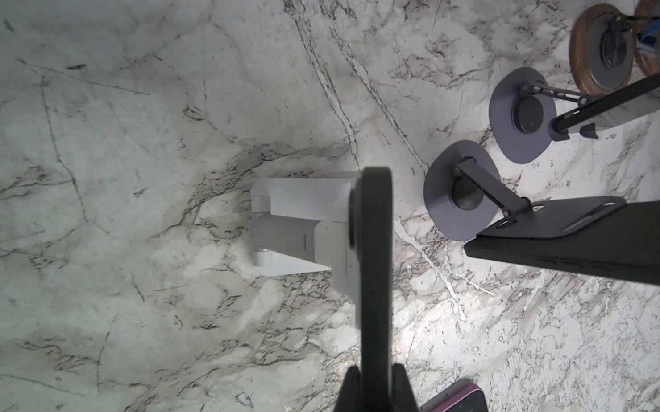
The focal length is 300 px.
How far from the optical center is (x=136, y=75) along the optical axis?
0.674 ft

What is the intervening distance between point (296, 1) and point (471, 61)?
6.12 inches

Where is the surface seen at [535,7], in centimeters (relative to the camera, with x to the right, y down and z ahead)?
(19.8, -18.0, 26.8)

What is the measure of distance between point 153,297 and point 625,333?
518 mm

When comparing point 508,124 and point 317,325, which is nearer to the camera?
point 317,325

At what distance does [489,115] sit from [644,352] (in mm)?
387

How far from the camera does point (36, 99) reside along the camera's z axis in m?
0.197

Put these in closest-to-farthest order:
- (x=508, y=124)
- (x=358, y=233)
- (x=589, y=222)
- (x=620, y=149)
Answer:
1. (x=358, y=233)
2. (x=589, y=222)
3. (x=508, y=124)
4. (x=620, y=149)

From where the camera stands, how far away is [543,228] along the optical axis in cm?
16.3

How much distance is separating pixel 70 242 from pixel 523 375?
0.406m

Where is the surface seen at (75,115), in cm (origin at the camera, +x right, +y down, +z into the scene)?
(-14.8, -5.0, 20.1)

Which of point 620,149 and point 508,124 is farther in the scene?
point 620,149

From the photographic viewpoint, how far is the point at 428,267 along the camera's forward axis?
0.857 ft

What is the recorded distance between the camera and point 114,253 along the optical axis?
21.0cm

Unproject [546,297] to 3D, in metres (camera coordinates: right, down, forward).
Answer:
(0.237, 0.093, 0.296)

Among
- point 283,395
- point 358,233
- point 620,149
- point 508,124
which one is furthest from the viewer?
point 620,149

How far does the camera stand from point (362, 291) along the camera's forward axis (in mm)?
70

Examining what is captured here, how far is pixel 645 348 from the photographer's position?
34.4 centimetres

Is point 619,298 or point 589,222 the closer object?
point 589,222

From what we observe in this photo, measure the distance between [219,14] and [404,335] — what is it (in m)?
0.271

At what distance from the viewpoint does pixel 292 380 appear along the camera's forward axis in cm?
24.1

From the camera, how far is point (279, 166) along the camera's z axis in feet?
0.746

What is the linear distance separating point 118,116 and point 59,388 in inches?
6.36
